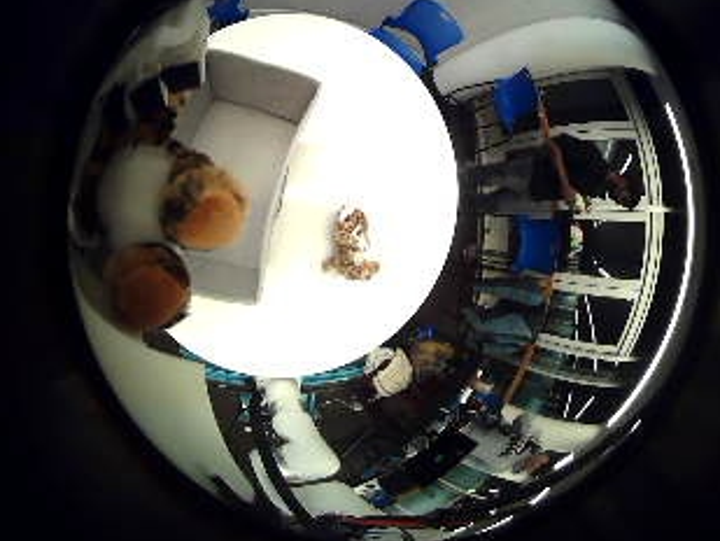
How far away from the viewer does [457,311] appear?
6.868ft

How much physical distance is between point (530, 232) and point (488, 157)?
175.6cm

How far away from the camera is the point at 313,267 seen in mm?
395

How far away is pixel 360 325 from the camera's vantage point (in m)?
0.49

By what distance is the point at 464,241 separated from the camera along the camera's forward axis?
73.12 inches

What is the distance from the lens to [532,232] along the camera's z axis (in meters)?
0.94

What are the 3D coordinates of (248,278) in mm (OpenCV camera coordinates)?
(-186, 22, 270)

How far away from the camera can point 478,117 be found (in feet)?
5.12

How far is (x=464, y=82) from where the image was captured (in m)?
0.83

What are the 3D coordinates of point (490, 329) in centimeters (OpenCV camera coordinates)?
(96.1, 51.6, 109.7)

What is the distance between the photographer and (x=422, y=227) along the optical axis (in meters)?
0.51

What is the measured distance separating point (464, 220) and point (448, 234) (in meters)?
1.58

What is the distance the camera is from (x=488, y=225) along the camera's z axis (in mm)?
2088

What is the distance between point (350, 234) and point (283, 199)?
160mm

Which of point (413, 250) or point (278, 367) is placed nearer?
point (278, 367)

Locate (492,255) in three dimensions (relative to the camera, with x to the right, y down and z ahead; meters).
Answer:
(1.730, -0.114, 1.870)

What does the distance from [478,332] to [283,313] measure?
163.9 cm

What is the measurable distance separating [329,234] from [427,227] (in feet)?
1.06

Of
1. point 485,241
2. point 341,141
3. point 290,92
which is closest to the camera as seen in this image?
point 290,92

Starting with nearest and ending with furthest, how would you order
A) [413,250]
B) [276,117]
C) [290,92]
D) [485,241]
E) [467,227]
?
[290,92], [276,117], [413,250], [467,227], [485,241]

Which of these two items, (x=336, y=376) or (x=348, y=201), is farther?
(x=336, y=376)

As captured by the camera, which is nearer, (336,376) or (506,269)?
(336,376)

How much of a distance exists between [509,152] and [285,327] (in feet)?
10.28
